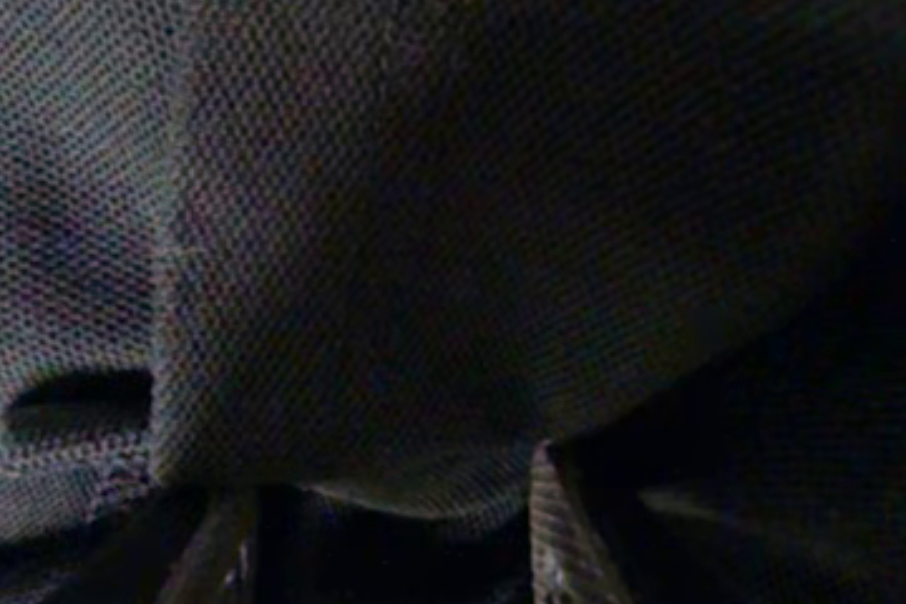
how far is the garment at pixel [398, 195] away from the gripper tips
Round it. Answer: 4 cm
